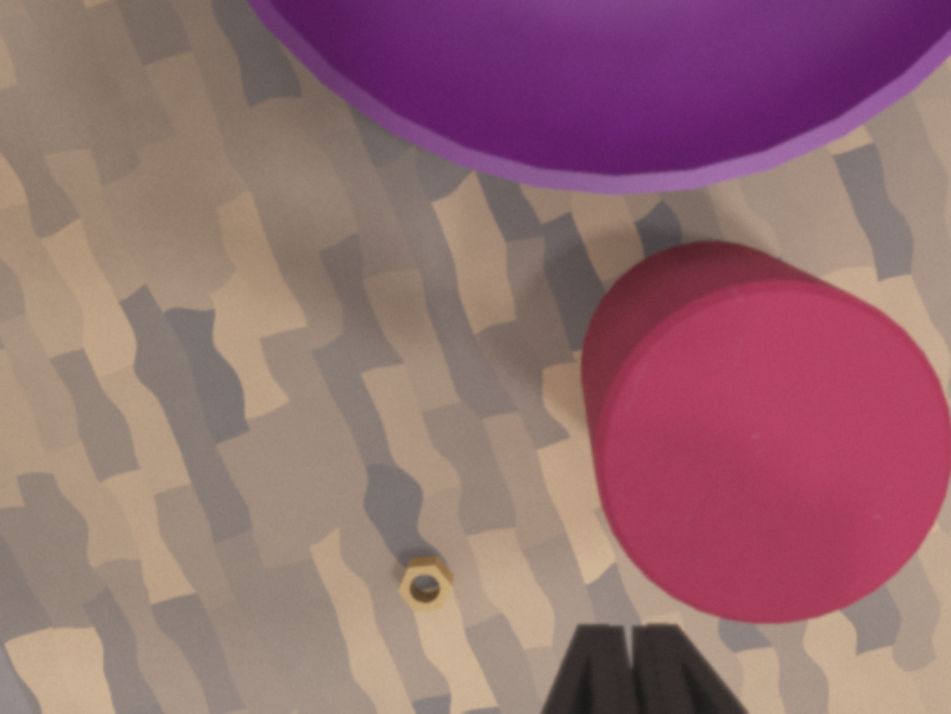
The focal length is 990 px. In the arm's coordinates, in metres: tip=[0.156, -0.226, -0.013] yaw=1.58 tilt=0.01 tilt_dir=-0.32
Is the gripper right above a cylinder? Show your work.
Cylinder: at (760, 434)
Where the gripper would land: (594, 454)
Error right in the image ~ 0.020 m
Error up in the image ~ 0.022 m
Image right, in the arm's axes = (cos(yaw), sin(yaw)) = (cos(1.58), sin(1.58)) = (-0.009, 1.000)
Image up, in the arm's axes = (-sin(yaw), cos(yaw)) = (-1.000, -0.009)
Move = error right * image right + error up * image up = 0.020 * (-0.009, 1.000) + 0.022 * (-1.000, -0.009) = (-0.022, 0.020) m
New position = tip + move = (0.156, -0.226) + (-0.022, 0.020) = (0.134, -0.206) m
Distance to move = sqrt((-0.022)**2 + 0.020**2) = 0.030 m
Lined up (within 0.02 m)? 0.030 >= 0.02, so no
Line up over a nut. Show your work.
Nut: at (426, 598)
Where the gripper would land: (594, 454)
Error right in the image ~ -0.034 m
Error up in the image ~ -0.030 m
Image right, in the arm's axes = (cos(yaw), sin(yaw)) = (cos(1.58), sin(1.58)) = (-0.009, 1.000)
Image up, in the arm's axes = (-sin(yaw), cos(yaw)) = (-1.000, -0.009)
Move = error right * image right + error up * image up = -0.034 * (-0.009, 1.000) + (-0.030) * (-1.000, -0.009) = (0.030, -0.034) m
New position = tip + move = (0.156, -0.226) + (0.030, -0.034) = (0.186, -0.260) m
Distance to move = sqrt(0.030**2 + (-0.034)**2) = 0.045 m
Lined up to begin with (within 0.02 m)? 0.045 >= 0.02, so no
